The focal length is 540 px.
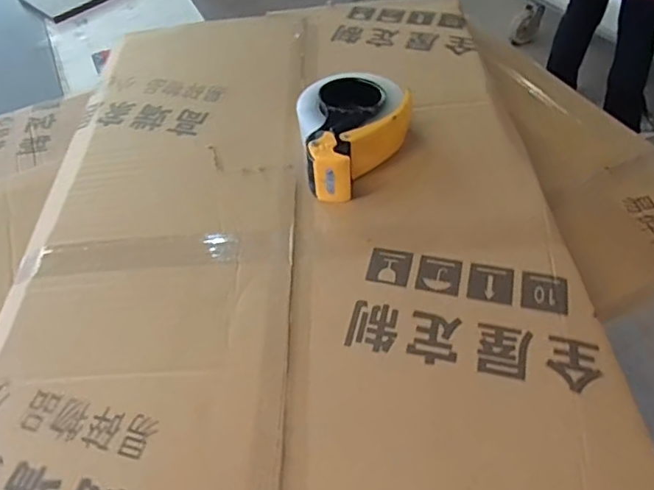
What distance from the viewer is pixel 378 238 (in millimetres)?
562

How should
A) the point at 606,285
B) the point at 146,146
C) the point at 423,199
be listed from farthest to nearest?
the point at 606,285 > the point at 146,146 > the point at 423,199

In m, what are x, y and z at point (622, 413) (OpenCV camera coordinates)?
(0.232, 0.132, 0.424)

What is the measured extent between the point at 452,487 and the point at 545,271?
224 mm

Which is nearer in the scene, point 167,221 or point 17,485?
point 17,485

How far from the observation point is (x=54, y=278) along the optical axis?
0.57 meters

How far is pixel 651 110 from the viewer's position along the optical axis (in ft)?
6.58

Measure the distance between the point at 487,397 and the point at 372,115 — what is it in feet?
1.10

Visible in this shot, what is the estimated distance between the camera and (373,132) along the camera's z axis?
588 millimetres

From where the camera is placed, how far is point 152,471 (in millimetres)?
418

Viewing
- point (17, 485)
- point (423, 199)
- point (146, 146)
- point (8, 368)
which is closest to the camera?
point (17, 485)

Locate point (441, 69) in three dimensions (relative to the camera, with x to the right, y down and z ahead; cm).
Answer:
(16.1, -24.7, 76.0)

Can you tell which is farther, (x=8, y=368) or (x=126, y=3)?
(x=126, y=3)

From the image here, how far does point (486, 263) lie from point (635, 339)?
116.6 centimetres

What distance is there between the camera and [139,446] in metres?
0.43

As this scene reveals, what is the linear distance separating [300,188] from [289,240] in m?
0.08

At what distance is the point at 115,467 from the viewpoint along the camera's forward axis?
0.42 m

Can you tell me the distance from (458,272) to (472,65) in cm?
36.6

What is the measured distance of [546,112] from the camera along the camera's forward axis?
761 mm

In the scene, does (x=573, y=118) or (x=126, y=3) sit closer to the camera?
(x=573, y=118)

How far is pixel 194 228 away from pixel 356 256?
0.19 m

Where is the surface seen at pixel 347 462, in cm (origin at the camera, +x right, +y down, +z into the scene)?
(1.6, 17.0, 42.2)

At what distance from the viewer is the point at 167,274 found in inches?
22.00
